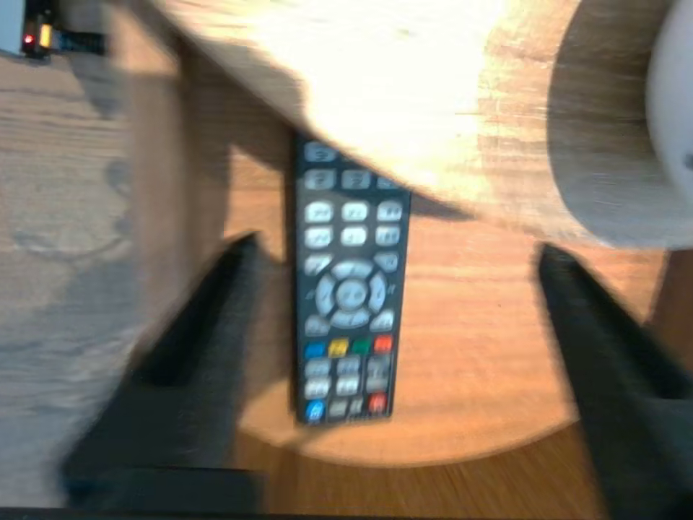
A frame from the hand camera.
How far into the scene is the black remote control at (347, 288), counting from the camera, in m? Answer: 0.201 m.
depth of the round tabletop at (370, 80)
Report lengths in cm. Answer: 9.6 cm.
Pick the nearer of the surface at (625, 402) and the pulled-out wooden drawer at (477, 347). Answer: The surface at (625, 402).
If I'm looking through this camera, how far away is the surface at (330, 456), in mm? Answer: 249 mm.
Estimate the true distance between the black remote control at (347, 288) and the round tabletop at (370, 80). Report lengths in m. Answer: 0.116 m.
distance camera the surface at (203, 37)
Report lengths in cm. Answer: 8.9 cm.
